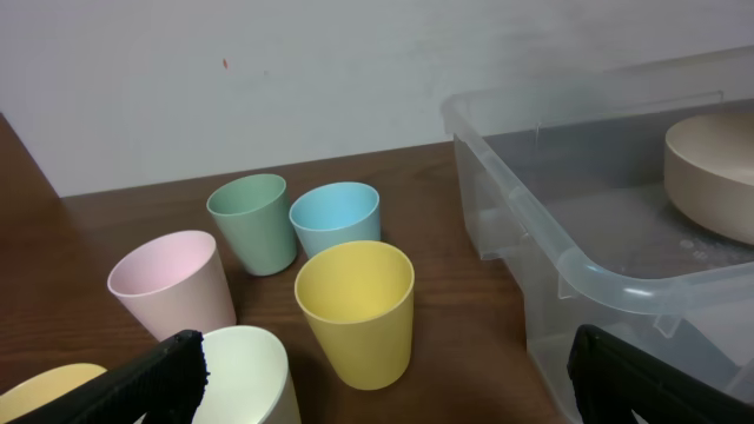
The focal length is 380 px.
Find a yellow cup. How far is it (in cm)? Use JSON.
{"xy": [355, 282], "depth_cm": 28.5}
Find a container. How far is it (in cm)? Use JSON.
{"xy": [595, 270], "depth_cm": 15.4}
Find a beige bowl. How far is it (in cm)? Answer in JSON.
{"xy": [710, 139], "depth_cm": 37.7}
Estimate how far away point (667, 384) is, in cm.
6.1
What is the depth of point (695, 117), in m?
0.377
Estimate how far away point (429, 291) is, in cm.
33.9
